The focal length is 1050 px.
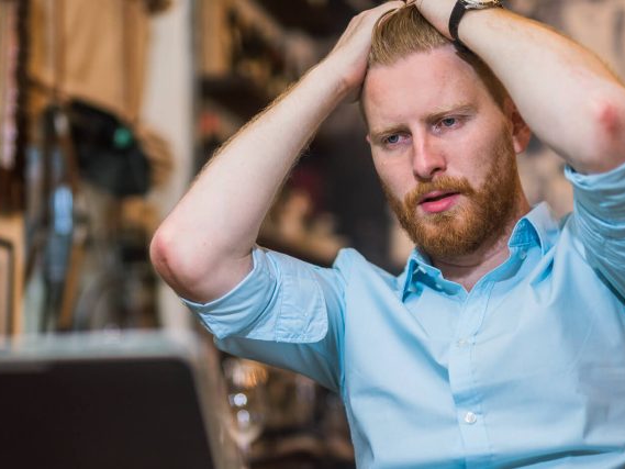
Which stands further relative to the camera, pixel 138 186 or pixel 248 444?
pixel 138 186

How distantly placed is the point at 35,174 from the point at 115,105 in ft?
2.12

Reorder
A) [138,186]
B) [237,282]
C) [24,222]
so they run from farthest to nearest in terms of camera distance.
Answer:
[138,186]
[24,222]
[237,282]

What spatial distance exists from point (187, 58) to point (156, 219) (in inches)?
25.1

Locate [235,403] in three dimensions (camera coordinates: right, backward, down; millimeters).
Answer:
(-199, -2733, 437)

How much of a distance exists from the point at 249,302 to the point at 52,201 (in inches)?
58.1

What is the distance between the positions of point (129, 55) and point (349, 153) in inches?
56.7

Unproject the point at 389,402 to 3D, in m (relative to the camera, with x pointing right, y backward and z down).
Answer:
(0.11, -1.47, 0.23)

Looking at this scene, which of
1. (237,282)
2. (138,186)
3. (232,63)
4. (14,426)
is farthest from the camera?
(232,63)

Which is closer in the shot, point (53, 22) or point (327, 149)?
point (53, 22)

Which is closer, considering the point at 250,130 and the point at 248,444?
the point at 250,130

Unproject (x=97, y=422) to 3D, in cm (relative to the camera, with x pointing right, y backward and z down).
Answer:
(-16, -81, 14)

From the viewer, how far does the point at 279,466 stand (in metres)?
3.39

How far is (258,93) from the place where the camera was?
417 cm

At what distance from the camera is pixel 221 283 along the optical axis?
149 cm

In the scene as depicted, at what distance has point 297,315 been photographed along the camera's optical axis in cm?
154

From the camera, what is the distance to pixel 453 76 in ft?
5.05

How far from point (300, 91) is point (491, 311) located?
1.46 ft

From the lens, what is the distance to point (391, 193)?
5.20ft

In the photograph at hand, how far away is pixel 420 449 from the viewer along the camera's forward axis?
1395 mm

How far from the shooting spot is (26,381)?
0.80m

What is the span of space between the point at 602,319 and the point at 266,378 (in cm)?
223

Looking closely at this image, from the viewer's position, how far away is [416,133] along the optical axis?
152cm
